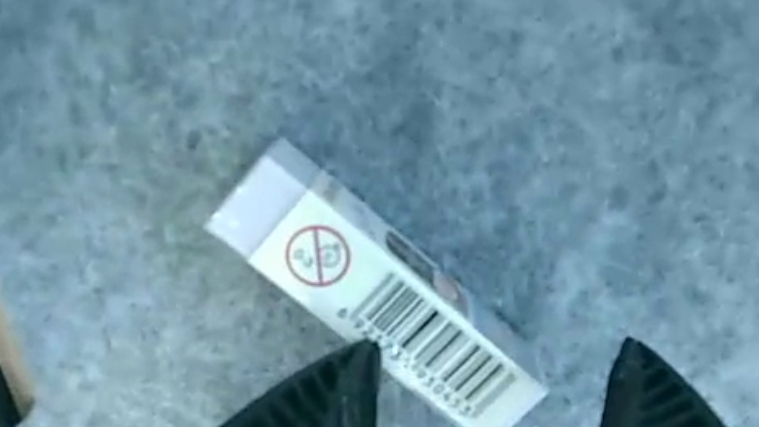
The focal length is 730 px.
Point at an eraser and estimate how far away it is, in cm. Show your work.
Position in the image: (378, 295)
Opposite edges: (349, 341), (421, 251)
Size in the image = sqrt((421 - 349)^2 + (341 - 251)^2) = 115 px
Real size ≈ 1.9 cm
Distance from the camera = focal length * real size / size in the image = 730 * 1.9 / 115 = 12.1 cm
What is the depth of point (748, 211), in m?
0.12
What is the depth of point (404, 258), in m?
0.12
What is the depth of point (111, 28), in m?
0.11
